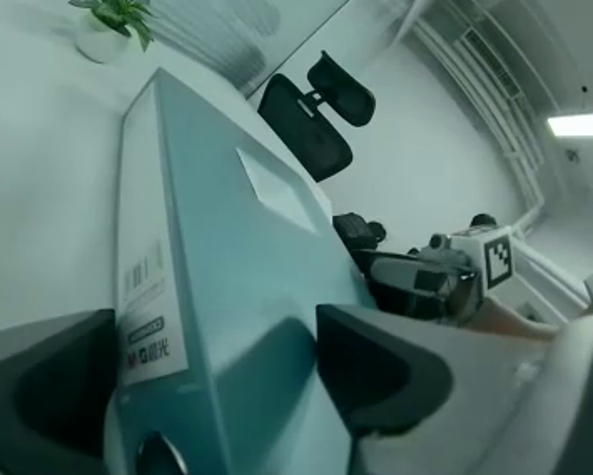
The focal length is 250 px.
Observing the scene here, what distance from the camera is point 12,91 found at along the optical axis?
7.0 cm

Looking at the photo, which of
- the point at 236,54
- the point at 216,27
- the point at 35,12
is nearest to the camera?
the point at 35,12

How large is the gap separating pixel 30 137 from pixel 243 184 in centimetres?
13.0

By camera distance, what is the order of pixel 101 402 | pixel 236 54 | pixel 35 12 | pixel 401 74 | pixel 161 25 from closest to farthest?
1. pixel 101 402
2. pixel 35 12
3. pixel 161 25
4. pixel 236 54
5. pixel 401 74

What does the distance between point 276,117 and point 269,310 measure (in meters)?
1.049

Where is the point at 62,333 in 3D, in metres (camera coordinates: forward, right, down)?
(0.061, -0.074, 0.038)

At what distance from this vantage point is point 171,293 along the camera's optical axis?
0.073 meters

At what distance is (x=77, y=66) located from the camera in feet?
0.425

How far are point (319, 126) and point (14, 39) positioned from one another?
937 millimetres

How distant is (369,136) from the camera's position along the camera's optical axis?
115.11 inches

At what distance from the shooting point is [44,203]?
0.079 metres

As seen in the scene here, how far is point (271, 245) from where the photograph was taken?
142 millimetres

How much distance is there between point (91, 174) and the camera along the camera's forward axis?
0.362 ft

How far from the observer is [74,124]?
110 millimetres

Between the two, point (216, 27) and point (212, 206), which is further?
point (216, 27)

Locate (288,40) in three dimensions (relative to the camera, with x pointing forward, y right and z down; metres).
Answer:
(0.866, 0.018, -0.796)

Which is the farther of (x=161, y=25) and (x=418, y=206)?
(x=418, y=206)

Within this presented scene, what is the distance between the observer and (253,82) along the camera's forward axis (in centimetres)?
100.0

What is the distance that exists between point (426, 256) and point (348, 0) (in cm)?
120.2

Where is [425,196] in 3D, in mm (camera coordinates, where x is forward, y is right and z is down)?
(3102, 1572, -436)

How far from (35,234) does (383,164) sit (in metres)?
3.269

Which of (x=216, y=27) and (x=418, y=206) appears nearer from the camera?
(x=216, y=27)

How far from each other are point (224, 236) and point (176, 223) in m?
0.025
